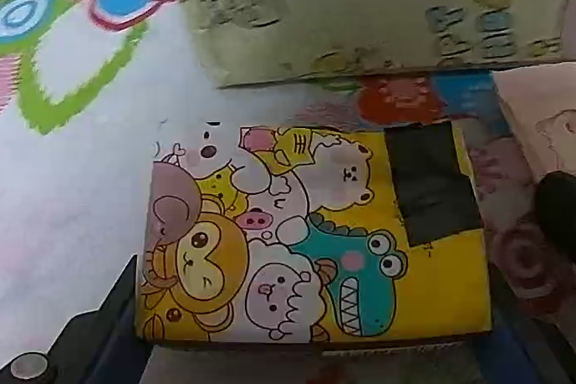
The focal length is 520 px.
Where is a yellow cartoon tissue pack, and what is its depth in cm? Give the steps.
Position in the image: (307, 238)
Edge pixels: (145, 237), (482, 236)
Size in pixels = sqrt((482 - 145)**2 + (237 - 236)**2) = 337 px
True size ~ 7.1 cm
Distance from the camera = focal length * true size / size in pixels = 520 * 7.1 / 337 = 11.0 cm
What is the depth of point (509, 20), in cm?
14.7
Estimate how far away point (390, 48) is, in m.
0.154
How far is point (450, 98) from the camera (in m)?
0.164
